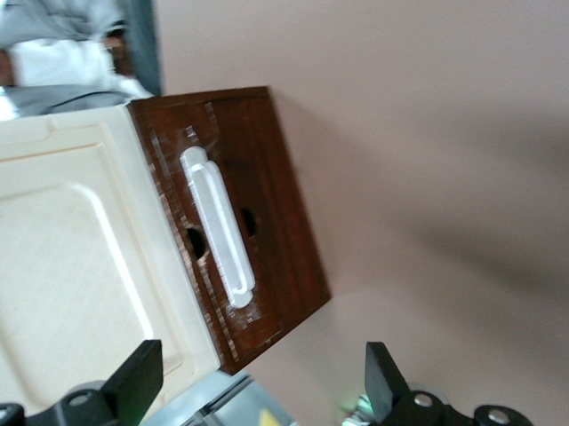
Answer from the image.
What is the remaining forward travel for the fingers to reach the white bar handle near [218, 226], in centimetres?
Estimated 26.9 centimetres.
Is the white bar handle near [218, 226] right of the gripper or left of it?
That's left.
